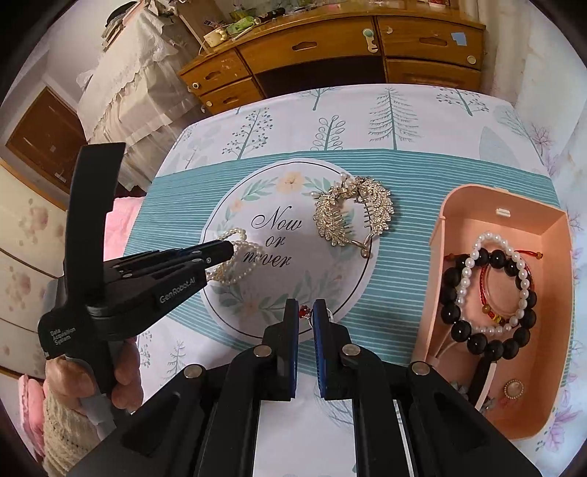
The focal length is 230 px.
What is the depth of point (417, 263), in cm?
16.8
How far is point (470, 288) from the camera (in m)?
0.14
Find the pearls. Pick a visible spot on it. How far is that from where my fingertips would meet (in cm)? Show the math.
Where the fingertips would meet: pixel (305, 314), depth ≈ 12.9 cm
Pearls: pixel (234, 271), depth ≈ 22.5 cm
Ahead = object depth - fingertip depth = 22.5 - 12.9 = 9.6 cm
Right of the fingertips ≈ -7.2 cm
Down from the fingertips ≈ -1.7 cm
Distance = sqrt(ahead^2 + right^2 + down^2) = sqrt(9.6^2 + (-7.2)^2 + (-1.7)^2) = 12.1 cm
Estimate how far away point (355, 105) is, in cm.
26.0
